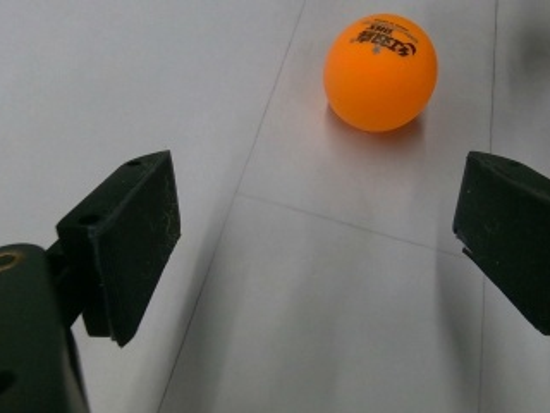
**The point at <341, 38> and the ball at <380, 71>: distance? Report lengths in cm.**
2.0 cm

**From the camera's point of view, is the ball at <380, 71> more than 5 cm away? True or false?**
True

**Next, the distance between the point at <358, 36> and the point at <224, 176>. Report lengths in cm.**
6.6 cm

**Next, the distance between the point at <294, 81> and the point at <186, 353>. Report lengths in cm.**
11.3 cm

